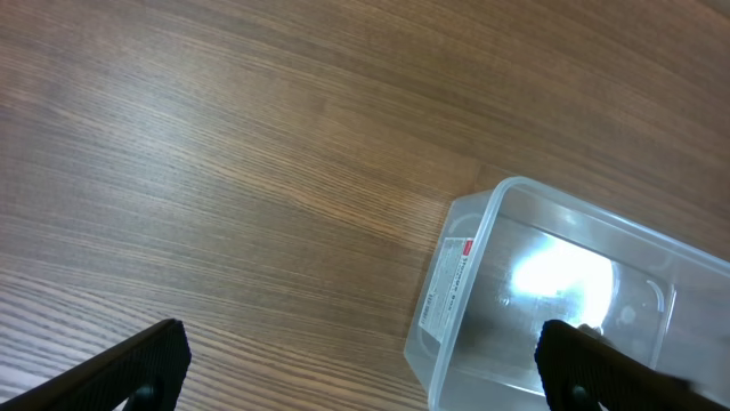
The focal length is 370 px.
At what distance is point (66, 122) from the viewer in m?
0.298

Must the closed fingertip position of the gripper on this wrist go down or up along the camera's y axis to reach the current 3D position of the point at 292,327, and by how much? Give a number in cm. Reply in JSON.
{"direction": "down", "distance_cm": 7.3}

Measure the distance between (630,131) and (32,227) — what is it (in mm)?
580

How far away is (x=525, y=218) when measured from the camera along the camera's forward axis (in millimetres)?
367

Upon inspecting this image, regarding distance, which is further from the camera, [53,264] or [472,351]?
[472,351]

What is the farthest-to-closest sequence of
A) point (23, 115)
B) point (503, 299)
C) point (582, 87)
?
1. point (582, 87)
2. point (503, 299)
3. point (23, 115)

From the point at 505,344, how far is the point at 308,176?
0.839 ft

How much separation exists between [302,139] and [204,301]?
0.539ft

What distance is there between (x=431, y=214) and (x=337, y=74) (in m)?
0.159

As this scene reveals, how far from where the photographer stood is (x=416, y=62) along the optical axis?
36.0cm

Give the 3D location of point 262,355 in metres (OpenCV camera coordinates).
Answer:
(-0.090, 0.130, 0.323)

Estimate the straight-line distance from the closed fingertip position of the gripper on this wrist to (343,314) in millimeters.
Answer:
252

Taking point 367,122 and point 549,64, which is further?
point 549,64

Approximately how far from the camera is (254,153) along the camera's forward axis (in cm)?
32.7

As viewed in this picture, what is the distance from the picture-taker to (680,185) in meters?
0.420

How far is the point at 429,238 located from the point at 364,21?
216 mm

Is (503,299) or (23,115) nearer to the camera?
(23,115)

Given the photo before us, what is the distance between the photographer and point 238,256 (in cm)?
32.1

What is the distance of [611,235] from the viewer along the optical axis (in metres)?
0.322

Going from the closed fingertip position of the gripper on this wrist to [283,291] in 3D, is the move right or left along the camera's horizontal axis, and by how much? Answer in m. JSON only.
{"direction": "left", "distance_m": 0.072}

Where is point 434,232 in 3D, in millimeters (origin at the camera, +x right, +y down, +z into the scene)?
(65, 24, 358)

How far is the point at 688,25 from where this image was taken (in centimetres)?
42.9

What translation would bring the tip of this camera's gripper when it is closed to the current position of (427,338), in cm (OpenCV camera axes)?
(5.0, 7.3, 20.5)

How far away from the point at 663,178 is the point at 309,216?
39.8cm

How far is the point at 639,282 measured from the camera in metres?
0.404

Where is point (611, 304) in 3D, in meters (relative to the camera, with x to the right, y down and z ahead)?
(0.266, 0.105, 0.396)

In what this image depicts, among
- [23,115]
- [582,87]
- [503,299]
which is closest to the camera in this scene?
[23,115]
